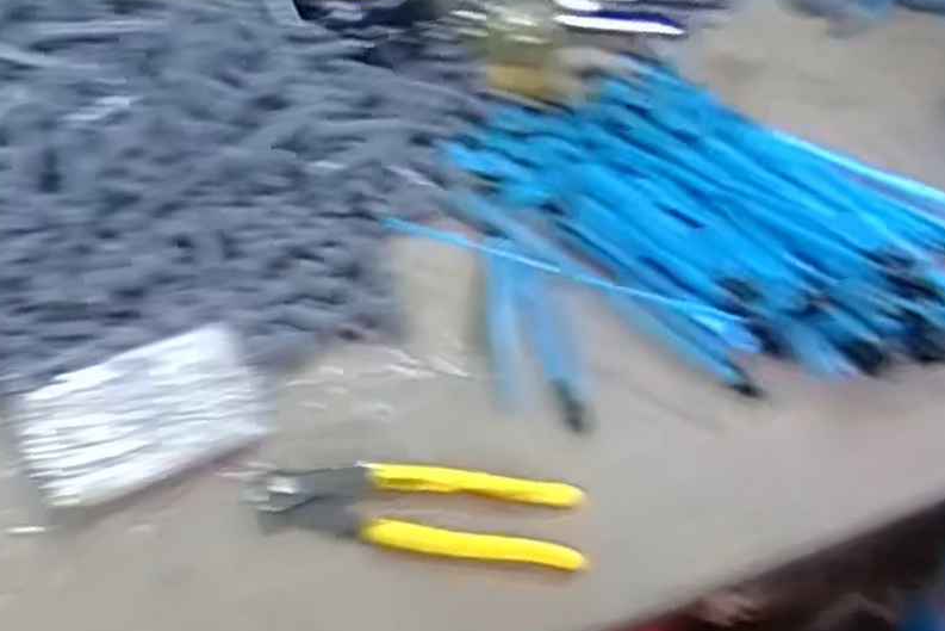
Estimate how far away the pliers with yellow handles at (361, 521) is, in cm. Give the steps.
Endpoints: (254, 508), (579, 550)
Real size ≈ 17.2 cm
Apparent size = sqrt((579 - 254)^2 + (550 - 508)^2) = 328 px
Focal length ≈ 920 px
Depth = focal length * real size / apparent size = 920 * 17.2 / 328 = 48.2 cm
